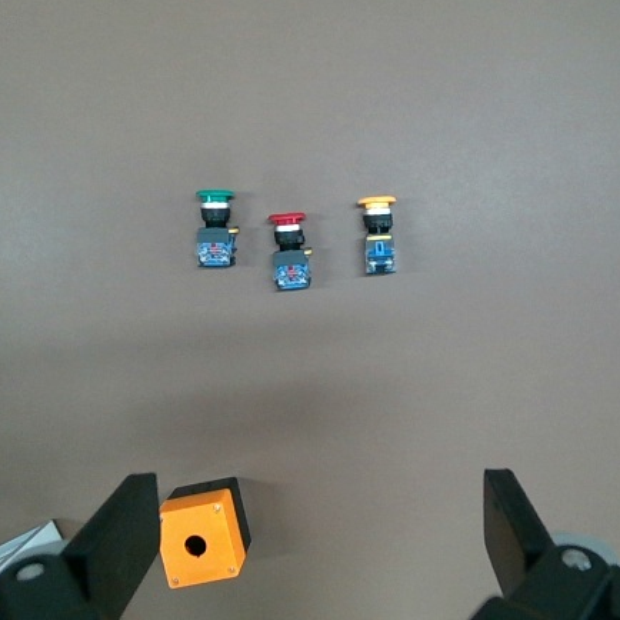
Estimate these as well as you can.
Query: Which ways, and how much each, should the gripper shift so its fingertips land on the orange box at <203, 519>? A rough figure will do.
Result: Left: 139 mm, then down: 222 mm, then forward: 361 mm.
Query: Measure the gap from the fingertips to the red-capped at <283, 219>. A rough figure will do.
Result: 420 mm.
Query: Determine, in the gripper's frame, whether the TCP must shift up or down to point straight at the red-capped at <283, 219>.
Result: Up.
